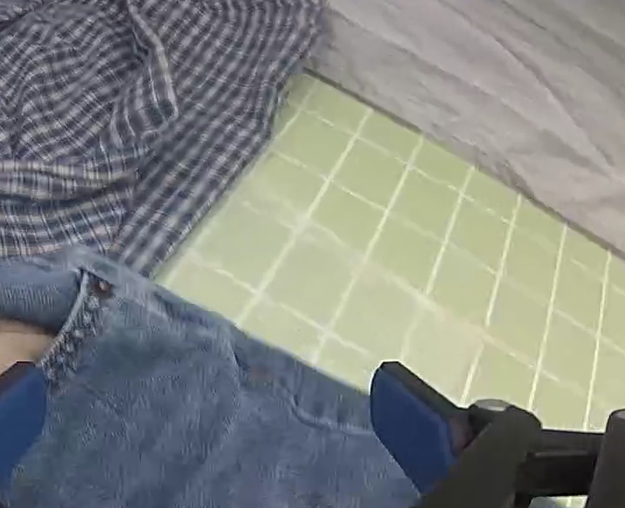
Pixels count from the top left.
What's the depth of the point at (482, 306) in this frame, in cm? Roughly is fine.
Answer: approx. 35 cm
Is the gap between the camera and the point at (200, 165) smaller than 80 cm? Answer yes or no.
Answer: yes
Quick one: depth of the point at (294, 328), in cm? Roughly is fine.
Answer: approx. 31 cm
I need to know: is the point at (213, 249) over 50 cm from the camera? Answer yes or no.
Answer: no
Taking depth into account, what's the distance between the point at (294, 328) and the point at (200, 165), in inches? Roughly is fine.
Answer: approx. 4 in
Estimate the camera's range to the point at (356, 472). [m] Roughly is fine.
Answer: approx. 0.25 m
